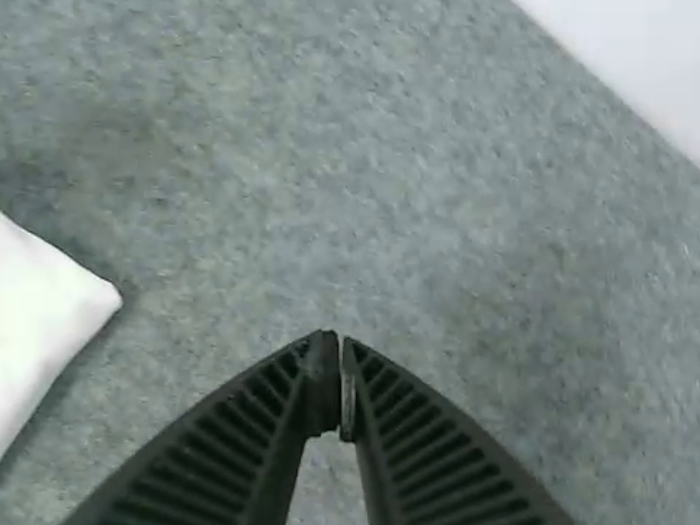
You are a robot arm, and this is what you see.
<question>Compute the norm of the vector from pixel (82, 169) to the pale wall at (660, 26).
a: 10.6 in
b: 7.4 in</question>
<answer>a</answer>
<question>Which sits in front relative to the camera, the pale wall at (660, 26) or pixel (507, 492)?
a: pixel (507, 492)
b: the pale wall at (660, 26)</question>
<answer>a</answer>
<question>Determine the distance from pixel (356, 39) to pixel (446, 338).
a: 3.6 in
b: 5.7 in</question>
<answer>b</answer>
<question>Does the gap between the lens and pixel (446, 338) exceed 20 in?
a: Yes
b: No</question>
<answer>b</answer>
